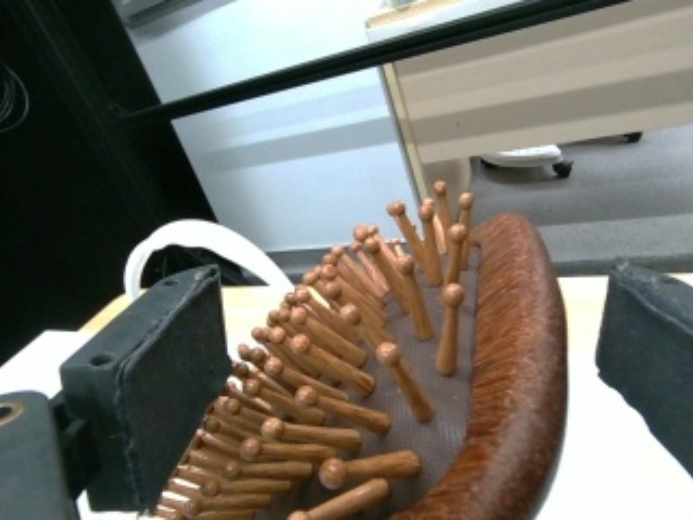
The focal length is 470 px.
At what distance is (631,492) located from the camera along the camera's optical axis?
18.7cm

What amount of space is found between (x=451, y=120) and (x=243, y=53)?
0.61 metres

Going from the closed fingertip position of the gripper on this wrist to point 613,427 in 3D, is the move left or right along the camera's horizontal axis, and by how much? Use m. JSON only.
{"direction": "right", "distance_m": 0.110}

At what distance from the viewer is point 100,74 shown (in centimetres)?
126.6

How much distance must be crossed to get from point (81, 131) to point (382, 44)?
921 mm

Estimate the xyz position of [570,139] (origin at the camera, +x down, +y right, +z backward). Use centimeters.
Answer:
(-31.0, 57.8, -117.9)

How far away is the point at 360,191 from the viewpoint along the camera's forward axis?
1.46 meters

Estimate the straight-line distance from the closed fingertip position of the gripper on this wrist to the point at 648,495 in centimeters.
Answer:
15.7

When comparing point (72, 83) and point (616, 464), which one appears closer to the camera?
point (616, 464)

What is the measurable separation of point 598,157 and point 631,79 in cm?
70.4

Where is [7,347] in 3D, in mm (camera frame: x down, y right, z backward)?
(227, -875, -1258)

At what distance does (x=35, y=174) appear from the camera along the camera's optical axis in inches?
50.39

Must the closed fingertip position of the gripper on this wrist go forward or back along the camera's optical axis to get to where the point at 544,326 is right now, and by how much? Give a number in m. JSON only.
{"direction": "back", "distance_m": 0.045}

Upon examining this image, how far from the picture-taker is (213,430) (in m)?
0.08

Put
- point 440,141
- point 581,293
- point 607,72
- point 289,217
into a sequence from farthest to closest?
point 289,217
point 440,141
point 607,72
point 581,293

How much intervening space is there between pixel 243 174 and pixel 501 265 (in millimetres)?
1564

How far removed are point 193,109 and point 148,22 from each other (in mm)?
447

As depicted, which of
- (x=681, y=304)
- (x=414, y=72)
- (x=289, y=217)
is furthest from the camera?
(x=289, y=217)

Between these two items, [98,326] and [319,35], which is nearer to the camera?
[98,326]

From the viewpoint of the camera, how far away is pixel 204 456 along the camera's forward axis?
0.08 meters

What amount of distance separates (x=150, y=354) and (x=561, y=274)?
1317 mm

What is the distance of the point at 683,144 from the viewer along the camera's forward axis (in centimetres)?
157.7

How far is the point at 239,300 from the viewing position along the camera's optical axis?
47.0cm

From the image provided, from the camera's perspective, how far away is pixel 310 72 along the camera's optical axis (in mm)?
977

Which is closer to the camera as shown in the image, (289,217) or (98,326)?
(98,326)

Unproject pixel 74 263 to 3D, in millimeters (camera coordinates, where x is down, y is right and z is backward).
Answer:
(9, -766, -1367)

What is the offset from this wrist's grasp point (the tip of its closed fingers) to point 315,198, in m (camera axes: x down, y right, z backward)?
(-0.206, -0.113, -1.414)
